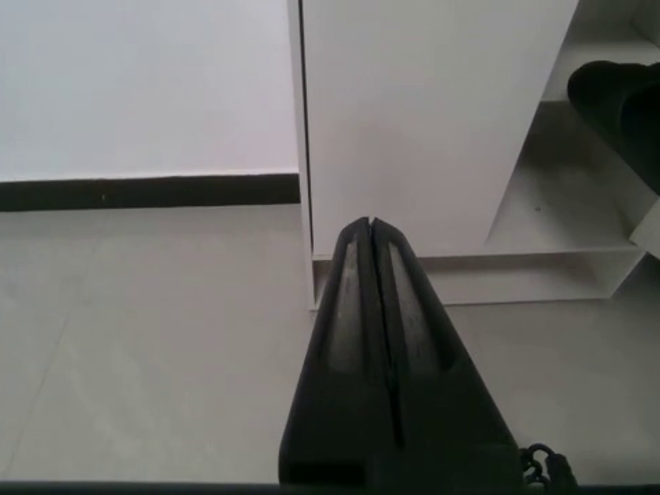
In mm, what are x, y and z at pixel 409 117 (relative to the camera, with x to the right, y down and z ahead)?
(82, -136, 468)

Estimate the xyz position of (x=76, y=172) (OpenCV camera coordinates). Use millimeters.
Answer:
(-452, -134, 792)

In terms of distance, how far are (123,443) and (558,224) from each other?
690 millimetres

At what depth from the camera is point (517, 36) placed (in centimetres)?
40.9

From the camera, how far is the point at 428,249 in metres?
0.633

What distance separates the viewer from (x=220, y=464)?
0.583 metres

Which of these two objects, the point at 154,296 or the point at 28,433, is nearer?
the point at 28,433

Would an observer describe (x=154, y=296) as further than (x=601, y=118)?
Yes

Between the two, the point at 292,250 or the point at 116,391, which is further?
the point at 292,250

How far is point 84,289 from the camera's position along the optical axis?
0.744 metres

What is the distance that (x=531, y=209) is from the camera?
674 millimetres

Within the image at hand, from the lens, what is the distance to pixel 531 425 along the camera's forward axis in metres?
0.622

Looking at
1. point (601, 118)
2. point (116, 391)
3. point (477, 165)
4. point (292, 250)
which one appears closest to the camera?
point (601, 118)

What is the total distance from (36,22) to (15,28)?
0.032 meters

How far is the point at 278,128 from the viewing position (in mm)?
758

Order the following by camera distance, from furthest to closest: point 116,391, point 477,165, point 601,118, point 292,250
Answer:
point 292,250 > point 116,391 > point 477,165 > point 601,118

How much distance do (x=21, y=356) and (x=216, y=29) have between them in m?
0.570

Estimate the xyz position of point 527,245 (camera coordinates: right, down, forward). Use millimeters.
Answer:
(282, -3, 635)

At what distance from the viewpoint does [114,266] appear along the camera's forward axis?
2.531 ft

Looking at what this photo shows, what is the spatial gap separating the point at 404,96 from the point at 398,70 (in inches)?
1.16

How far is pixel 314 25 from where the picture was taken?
15.39 inches

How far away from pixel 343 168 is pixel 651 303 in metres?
0.621

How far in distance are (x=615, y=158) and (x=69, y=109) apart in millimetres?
863
